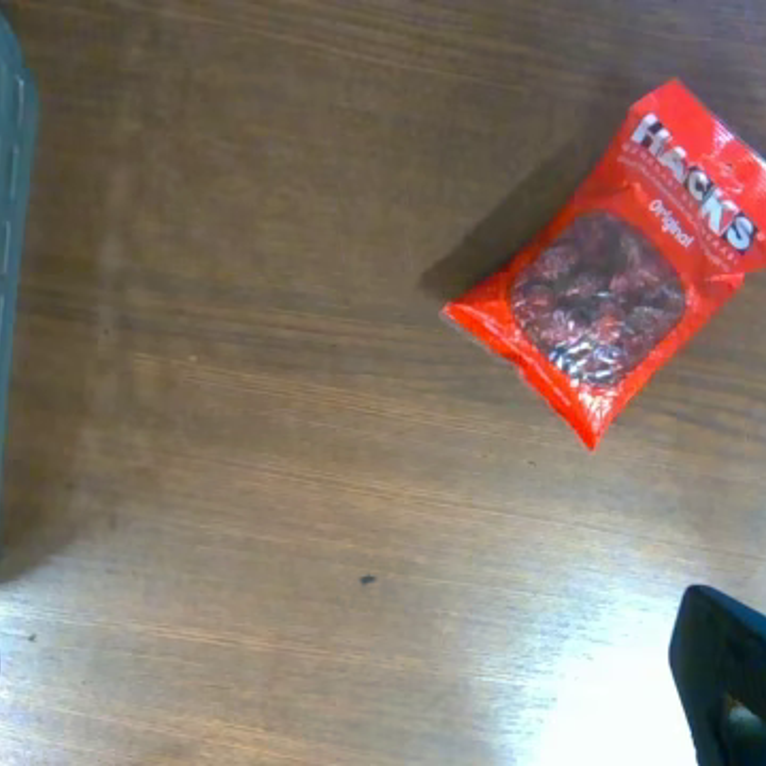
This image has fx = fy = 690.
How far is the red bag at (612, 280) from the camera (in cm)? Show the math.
Real size ≈ 16.0 cm
Endpoints: (523, 376), (742, 143)
Size in the image = √((742 − 523)² + (376 − 143)²) = 320 px
Distance from the camera = focal length × real size / size in the image = 690 × 16.0 / 320 = 34.5 cm
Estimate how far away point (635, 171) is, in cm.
34.8
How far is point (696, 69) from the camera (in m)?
0.368
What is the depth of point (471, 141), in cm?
37.5
